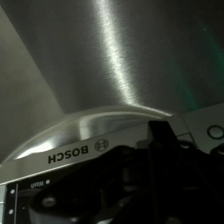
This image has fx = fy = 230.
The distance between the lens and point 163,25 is 326 millimeters.
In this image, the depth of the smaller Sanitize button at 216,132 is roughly 172 millimeters.
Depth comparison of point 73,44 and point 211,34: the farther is point 73,44.
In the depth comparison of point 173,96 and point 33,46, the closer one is point 173,96.
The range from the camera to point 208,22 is 305 millimeters.
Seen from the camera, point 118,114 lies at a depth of 226 millimeters.
